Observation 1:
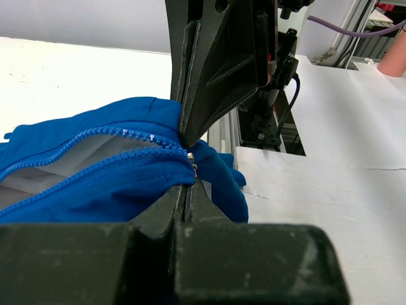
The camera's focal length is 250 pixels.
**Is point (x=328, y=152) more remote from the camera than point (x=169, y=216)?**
Yes

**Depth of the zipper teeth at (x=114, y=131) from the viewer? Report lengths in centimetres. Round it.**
14

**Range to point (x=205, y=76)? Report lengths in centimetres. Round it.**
15

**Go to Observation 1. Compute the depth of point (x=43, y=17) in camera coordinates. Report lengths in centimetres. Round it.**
64

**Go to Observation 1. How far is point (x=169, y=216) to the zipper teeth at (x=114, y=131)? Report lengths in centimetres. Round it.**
7

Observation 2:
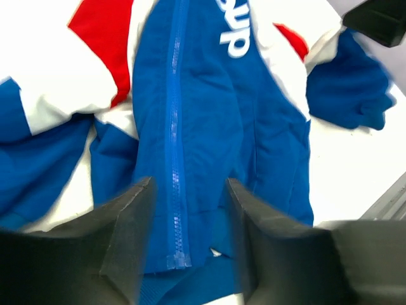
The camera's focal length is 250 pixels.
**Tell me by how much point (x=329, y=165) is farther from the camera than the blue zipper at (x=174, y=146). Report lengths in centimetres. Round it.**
15

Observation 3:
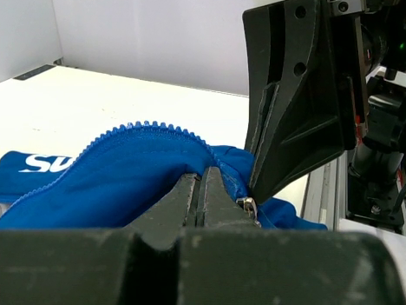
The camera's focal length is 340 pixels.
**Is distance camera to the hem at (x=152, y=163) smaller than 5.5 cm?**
No

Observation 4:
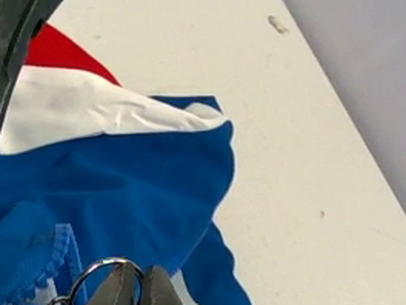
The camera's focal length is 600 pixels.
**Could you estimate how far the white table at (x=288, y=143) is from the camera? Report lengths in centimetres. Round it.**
60

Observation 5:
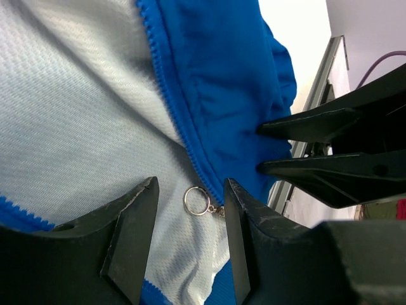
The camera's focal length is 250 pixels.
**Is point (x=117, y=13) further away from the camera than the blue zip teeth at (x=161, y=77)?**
No

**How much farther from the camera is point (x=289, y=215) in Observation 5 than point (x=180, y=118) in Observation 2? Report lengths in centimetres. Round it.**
7

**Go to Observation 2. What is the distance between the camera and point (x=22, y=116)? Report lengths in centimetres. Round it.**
22

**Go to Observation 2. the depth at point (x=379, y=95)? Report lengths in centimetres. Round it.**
39

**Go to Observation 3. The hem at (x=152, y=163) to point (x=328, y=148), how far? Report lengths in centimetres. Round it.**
13

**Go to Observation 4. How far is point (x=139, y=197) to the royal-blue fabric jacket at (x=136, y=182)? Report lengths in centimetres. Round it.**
1

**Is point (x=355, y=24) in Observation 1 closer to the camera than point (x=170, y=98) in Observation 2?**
No

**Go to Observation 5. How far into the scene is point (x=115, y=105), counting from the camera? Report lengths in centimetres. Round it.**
13

